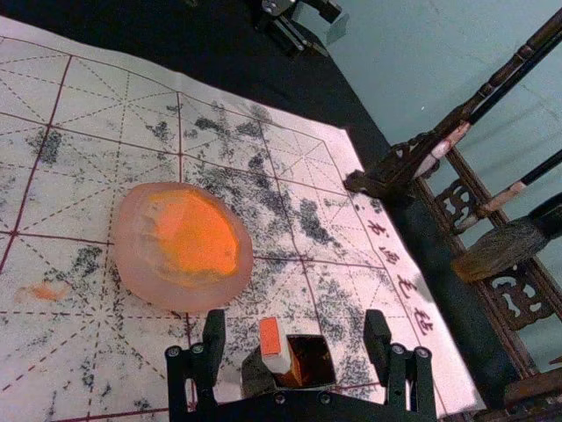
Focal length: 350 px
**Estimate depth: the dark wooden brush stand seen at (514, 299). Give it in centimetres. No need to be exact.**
Looks like 27 cm.

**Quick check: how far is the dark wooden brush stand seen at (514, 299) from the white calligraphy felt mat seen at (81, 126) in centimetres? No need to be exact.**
37 cm

